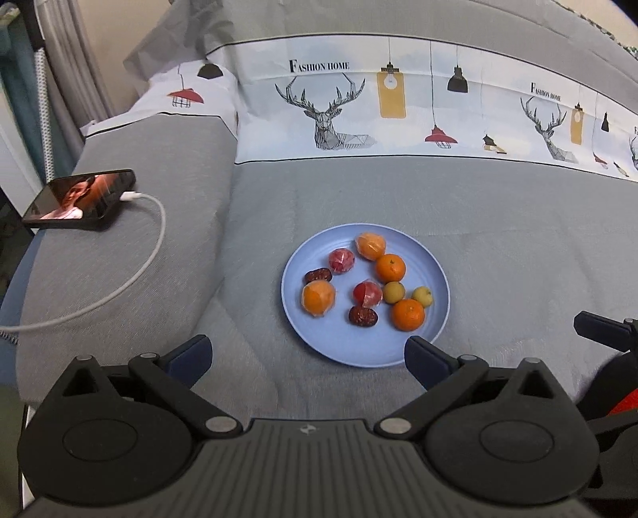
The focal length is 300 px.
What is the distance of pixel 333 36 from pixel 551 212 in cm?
55.0

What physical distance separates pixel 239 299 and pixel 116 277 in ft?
0.54

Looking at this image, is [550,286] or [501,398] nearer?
[501,398]

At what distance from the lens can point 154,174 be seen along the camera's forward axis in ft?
0.95

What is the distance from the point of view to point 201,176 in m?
0.33

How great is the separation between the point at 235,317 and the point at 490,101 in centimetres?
71.2

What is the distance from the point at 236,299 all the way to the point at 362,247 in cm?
16.7

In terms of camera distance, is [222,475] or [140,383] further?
[140,383]

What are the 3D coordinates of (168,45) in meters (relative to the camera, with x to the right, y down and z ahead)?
(-0.337, -0.519, 0.491)

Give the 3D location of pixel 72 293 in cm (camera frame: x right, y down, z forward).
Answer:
(-19.7, 2.2, 18.5)

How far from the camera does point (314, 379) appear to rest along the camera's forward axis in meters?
0.29

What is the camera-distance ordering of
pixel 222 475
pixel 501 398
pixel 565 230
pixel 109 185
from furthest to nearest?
1. pixel 565 230
2. pixel 109 185
3. pixel 501 398
4. pixel 222 475

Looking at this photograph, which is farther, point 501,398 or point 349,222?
point 349,222

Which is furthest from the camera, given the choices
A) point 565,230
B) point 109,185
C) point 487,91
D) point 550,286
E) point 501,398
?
point 487,91

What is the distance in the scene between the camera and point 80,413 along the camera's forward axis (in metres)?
0.05

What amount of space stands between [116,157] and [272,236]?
0.796ft

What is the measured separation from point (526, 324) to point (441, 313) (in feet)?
0.43

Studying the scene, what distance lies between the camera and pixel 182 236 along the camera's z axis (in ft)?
0.89

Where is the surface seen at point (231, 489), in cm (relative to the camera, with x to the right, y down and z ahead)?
(-1.4, 3.9, 4.0)

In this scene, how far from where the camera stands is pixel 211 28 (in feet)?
1.45

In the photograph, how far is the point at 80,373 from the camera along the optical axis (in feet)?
0.23

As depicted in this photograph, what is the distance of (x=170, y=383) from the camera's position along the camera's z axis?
7.6cm

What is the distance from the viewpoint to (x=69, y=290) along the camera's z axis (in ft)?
0.61
